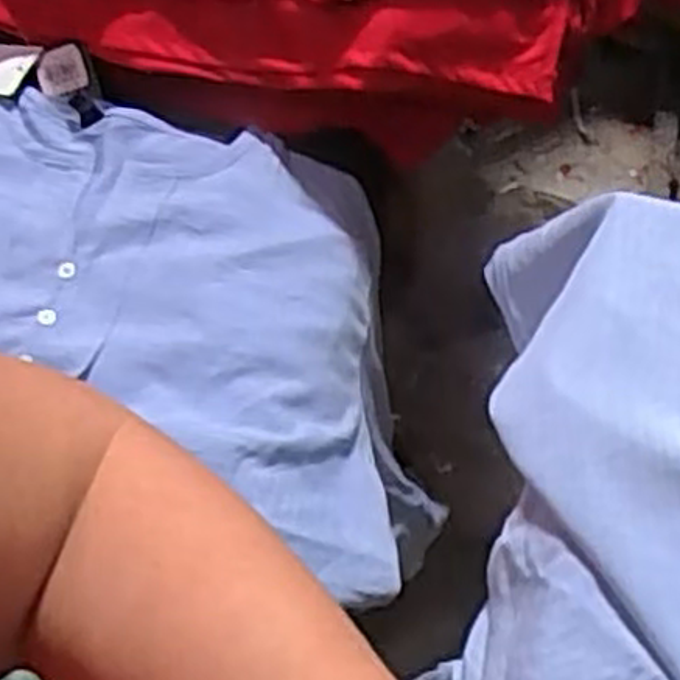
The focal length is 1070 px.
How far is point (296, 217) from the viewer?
2.412 feet

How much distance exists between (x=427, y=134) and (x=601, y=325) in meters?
0.426

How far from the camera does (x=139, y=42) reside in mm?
732

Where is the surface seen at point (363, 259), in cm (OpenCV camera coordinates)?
(1.6, -5.7, 75.1)

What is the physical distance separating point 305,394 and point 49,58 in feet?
1.025

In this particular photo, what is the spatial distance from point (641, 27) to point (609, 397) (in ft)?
3.625

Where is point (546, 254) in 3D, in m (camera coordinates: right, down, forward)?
(0.101, -0.042, 0.518)

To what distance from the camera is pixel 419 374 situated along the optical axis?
109.1cm

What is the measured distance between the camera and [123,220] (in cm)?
71.9

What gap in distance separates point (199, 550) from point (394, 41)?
42.1 centimetres

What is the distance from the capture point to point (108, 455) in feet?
1.201

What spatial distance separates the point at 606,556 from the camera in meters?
0.363

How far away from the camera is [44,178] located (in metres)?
0.743

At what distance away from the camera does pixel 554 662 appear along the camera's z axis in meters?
0.357

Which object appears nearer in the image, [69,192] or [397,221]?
[69,192]

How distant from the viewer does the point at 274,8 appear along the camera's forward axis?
69.1 centimetres

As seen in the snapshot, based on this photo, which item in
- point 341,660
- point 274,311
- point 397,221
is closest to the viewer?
point 341,660

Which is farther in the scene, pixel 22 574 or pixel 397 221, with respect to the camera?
pixel 397 221

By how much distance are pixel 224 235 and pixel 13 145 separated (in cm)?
17.3

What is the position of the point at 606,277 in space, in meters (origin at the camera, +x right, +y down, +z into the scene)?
(0.105, -0.025, 0.419)

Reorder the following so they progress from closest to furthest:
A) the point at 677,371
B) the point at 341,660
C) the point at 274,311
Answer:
the point at 341,660, the point at 677,371, the point at 274,311
